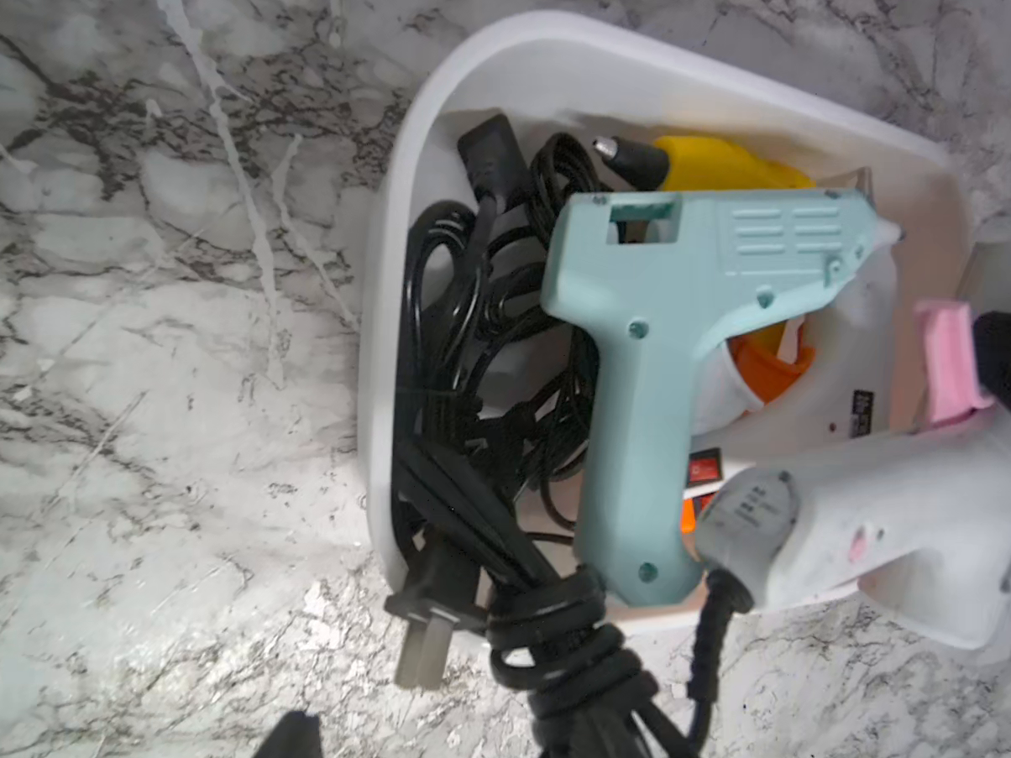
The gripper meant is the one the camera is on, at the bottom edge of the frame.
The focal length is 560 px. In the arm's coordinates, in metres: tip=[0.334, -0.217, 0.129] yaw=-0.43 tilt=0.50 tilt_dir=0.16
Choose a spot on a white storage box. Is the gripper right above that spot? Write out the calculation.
White storage box: at (563, 70)
Going straight down, the gripper lands at: (301, 505)
Gap right in the picture ≈ 0.068 m
Gap up in the picture ≈ 0.126 m
Picture right, in the arm's axes = (cos(yaw), sin(yaw)) = (cos(-0.43), sin(-0.43)) = (0.909, -0.417)
Picture up, in the arm's axes = (-sin(yaw), cos(yaw)) = (0.417, 0.909)
Move = gap right × picture right + gap up × picture up = 0.068 × (0.909, -0.417) + 0.126 × (0.417, 0.909) = (0.114, 0.086) m
Target = tip + move = (0.334, -0.217) + (0.114, 0.086) = (0.448, -0.131) m
Distance to move = √(0.114² + 0.086²) = 0.143 m
Lined up (within 0.02 m)? 0.143 ≥ 0.02, so no
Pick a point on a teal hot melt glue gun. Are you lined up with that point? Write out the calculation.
Teal hot melt glue gun: at (741, 259)
Going straight down, the gripper lands at: (301, 505)
Gap right in the picture ≈ 0.111 m
Gap up in the picture ≈ 0.077 m
Picture right, in the arm's axes = (cos(yaw), sin(yaw)) = (cos(-0.43), sin(-0.43)) = (0.909, -0.417)
Picture up, in the arm's axes = (-sin(yaw), cos(yaw)) = (0.417, 0.909)
Move = gap right × picture right + gap up × picture up = 0.111 × (0.909, -0.417) + 0.077 × (0.417, 0.909) = (0.133, 0.024) m
Target = tip + move = (0.334, -0.217) + (0.133, 0.024) = (0.467, -0.193) m
Distance to move = √(0.133² + 0.024²) = 0.135 m
Lined up (within 0.02 m)? 0.135 ≥ 0.02, so no
